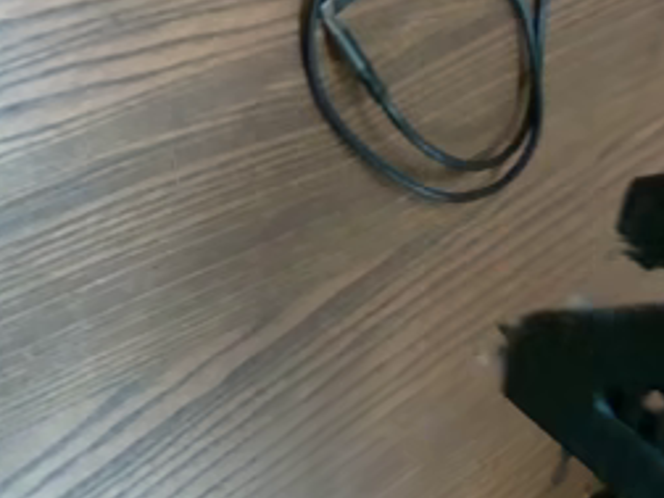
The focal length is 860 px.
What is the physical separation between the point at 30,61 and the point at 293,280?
15.0 cm

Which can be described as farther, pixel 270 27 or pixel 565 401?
pixel 270 27

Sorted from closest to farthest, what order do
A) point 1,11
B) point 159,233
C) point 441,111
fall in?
point 1,11, point 159,233, point 441,111

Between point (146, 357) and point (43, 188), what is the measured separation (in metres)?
0.084

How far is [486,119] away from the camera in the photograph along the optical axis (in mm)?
455

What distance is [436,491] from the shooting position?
1.515 ft

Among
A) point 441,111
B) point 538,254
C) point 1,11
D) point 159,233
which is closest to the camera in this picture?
point 1,11

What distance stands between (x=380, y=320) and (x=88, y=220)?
15.7 cm

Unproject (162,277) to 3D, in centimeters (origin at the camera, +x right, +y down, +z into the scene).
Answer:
(-7.4, 1.3, 36.6)

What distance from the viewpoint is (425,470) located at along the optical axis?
0.457 m

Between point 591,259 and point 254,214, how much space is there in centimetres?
22.1

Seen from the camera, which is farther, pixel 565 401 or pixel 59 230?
pixel 59 230

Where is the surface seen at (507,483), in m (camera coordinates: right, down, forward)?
(0.100, 0.135, 0.490)

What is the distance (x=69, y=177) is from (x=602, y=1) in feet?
1.017

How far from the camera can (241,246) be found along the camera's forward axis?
385mm

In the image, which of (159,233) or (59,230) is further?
(159,233)

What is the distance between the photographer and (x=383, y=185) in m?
0.424

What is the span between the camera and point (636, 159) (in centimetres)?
51.8

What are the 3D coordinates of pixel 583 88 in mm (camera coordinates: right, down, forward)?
(136, -86, 490)

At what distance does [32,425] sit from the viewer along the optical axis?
34.0cm

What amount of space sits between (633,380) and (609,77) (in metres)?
0.404

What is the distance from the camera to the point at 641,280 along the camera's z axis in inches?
20.96

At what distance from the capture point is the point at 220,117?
0.374m
